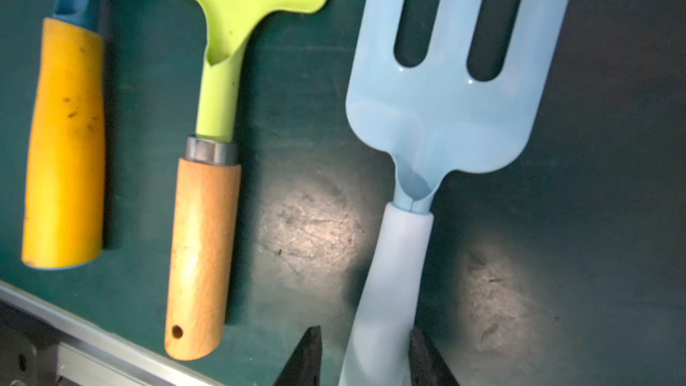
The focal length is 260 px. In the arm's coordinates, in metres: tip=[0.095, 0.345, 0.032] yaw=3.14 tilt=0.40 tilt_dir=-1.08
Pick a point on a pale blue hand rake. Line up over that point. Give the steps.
Pale blue hand rake: pixel (441, 111)
Where the gripper would land: (359, 350)
Gap right in the image ~ 0.027 m
Gap up in the image ~ 0.081 m
Image right, in the arm's axes = (cos(yaw), sin(yaw)) = (cos(3.14), sin(3.14)) = (-1.000, 0.002)
Image up, in the arm's axes = (-sin(yaw), cos(yaw)) = (-0.002, -1.000)
Move = gap right * image right + gap up * image up = 0.027 * (-1.000, 0.002) + 0.081 * (-0.002, -1.000) = (-0.027, -0.081) m
Target = tip + move = (0.095, 0.345) + (-0.027, -0.081) = (0.068, 0.264) m
Length of the move = sqrt((-0.027)**2 + (-0.081)**2) = 0.085 m
Lined up to begin with (within 0.02 m)? 0.085 >= 0.02, so no
